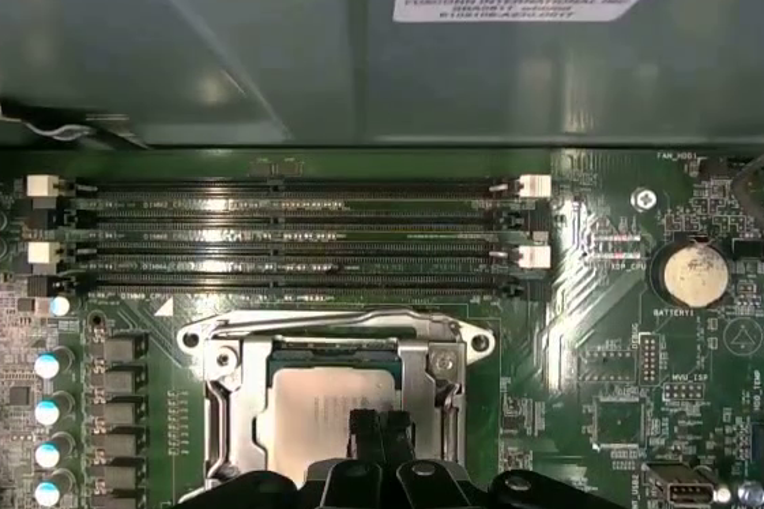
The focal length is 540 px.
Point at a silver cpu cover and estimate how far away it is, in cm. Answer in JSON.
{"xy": [285, 376], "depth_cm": 17.0}
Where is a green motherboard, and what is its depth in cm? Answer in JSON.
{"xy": [633, 359], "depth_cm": 17.3}
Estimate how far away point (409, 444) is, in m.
0.136
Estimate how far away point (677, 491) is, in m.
0.161
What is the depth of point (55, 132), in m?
0.154
